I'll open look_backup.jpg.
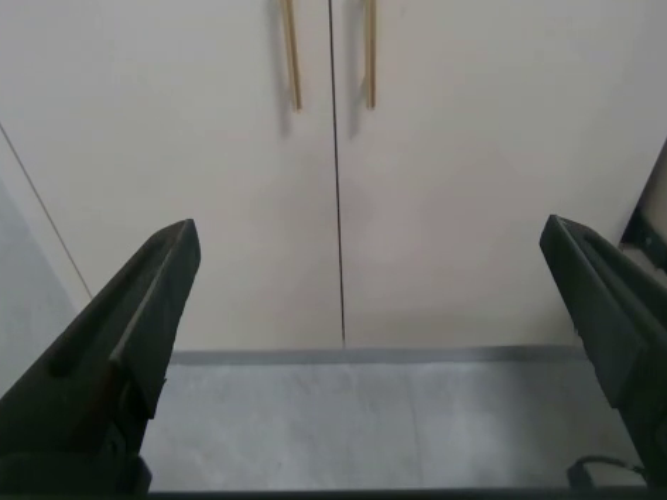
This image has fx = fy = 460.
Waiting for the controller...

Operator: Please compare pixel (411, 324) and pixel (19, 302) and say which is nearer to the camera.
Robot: pixel (19, 302)
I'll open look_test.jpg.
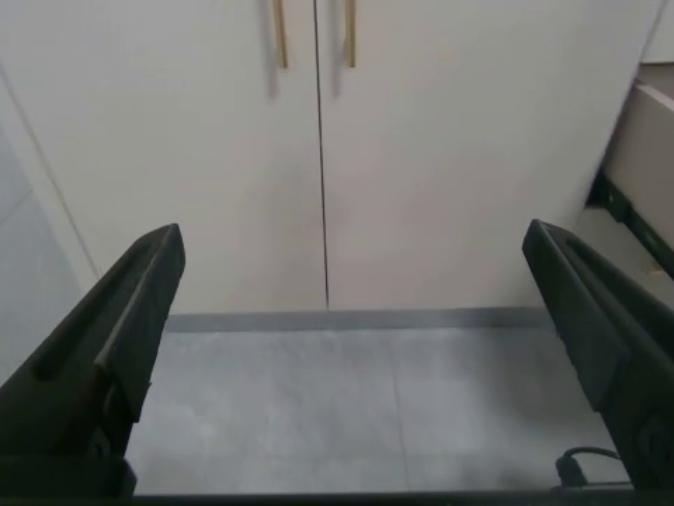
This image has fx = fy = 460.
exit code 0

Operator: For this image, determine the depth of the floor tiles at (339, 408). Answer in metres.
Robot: 0.840 m
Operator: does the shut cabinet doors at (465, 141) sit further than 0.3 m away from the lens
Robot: yes
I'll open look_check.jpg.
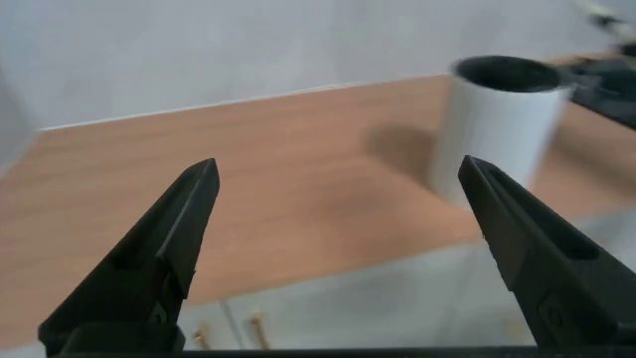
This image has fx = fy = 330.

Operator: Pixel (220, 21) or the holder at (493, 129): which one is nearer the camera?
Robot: the holder at (493, 129)
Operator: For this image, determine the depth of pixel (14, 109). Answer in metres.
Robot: 0.712 m
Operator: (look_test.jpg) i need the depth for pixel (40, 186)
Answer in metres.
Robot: 0.663 m
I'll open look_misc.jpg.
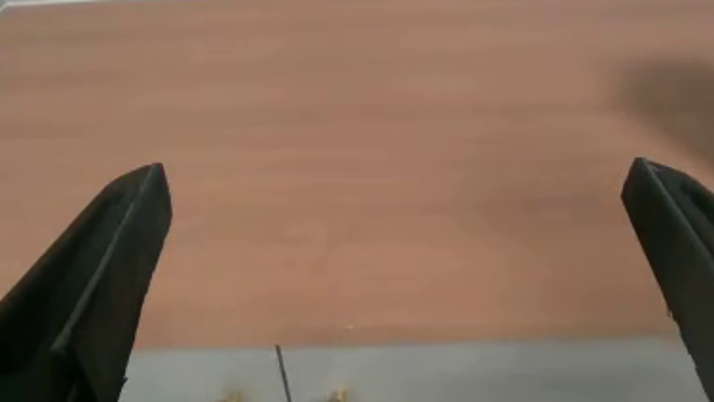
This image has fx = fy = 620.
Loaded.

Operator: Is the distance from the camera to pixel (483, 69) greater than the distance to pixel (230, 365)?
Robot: yes
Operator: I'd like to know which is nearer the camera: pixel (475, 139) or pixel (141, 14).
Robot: pixel (475, 139)
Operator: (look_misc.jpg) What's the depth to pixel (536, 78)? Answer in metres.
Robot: 0.624 m
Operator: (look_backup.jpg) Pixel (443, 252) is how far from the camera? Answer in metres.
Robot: 0.681 m
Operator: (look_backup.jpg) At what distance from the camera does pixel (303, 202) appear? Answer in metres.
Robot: 0.624 m
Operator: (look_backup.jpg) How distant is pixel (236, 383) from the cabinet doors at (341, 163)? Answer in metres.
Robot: 0.543 m
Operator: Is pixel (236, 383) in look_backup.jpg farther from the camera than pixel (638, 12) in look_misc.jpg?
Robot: yes
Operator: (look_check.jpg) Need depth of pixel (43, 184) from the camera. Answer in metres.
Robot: 0.610 m
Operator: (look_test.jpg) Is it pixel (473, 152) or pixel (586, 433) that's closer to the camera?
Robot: pixel (473, 152)
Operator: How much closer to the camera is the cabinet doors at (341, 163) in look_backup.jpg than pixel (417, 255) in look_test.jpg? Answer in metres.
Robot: 0.208 m
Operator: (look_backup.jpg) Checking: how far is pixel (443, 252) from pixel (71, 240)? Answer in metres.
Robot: 0.541 m
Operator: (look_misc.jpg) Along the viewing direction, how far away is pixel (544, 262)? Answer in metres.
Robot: 0.422 m
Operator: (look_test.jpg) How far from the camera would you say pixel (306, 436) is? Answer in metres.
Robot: 0.798 m
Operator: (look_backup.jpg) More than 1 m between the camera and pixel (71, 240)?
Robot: no
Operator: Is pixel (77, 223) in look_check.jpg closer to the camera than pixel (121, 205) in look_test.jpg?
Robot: yes
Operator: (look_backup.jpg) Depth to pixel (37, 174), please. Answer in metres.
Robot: 0.585 m
